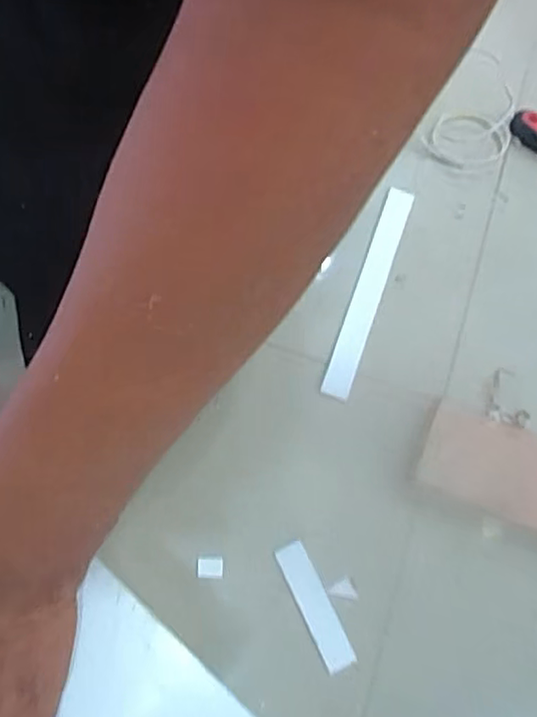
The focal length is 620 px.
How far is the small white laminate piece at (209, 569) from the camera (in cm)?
54.6
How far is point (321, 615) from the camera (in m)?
0.531
